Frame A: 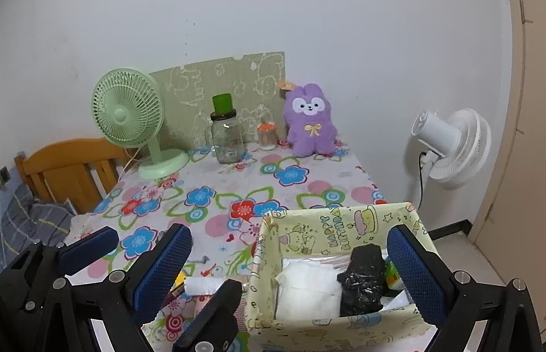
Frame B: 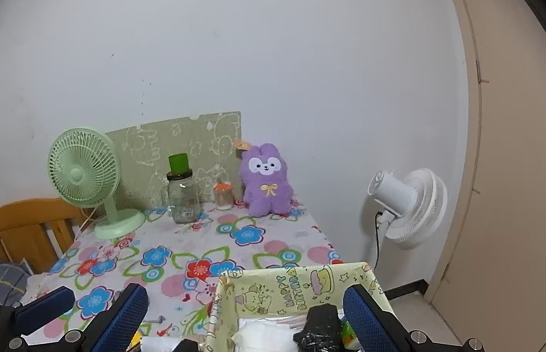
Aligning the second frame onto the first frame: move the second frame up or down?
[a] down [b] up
[b]
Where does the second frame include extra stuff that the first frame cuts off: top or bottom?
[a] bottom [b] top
[b]
